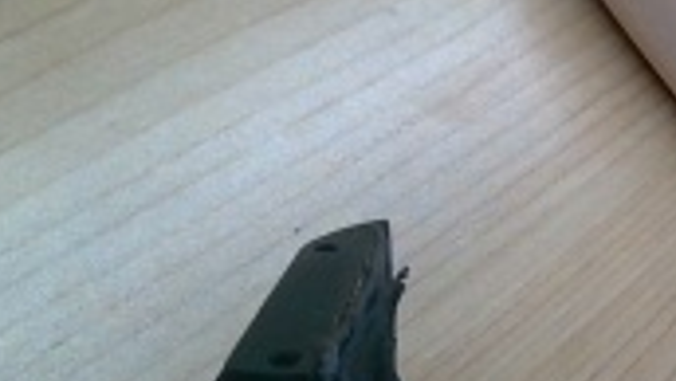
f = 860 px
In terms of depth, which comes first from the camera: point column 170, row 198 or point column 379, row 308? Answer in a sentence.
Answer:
Of point column 170, row 198 and point column 379, row 308, the camera is closer to point column 379, row 308.
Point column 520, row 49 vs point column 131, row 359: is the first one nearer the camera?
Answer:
no
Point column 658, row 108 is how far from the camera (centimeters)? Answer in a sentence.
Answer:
Judging by eye, point column 658, row 108 is 17.7 centimeters from the camera.
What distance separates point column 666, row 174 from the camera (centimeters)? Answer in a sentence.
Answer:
The scene depth at point column 666, row 174 is 17.2 centimeters.
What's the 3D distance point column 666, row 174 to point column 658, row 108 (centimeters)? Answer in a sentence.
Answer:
The distance from point column 666, row 174 to point column 658, row 108 is 1.5 centimeters.
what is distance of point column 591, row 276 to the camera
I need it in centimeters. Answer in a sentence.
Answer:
Point column 591, row 276 lies at roughly 16.0 centimeters from the camera.
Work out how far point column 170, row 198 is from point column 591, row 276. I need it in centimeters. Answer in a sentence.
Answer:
In the real scene, point column 170, row 198 and point column 591, row 276 are separated by 7.8 centimeters, point to point.
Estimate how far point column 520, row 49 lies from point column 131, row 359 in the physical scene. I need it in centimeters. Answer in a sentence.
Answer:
The distance separating point column 131, row 359 and point column 520, row 49 is roughly 9.6 centimeters.
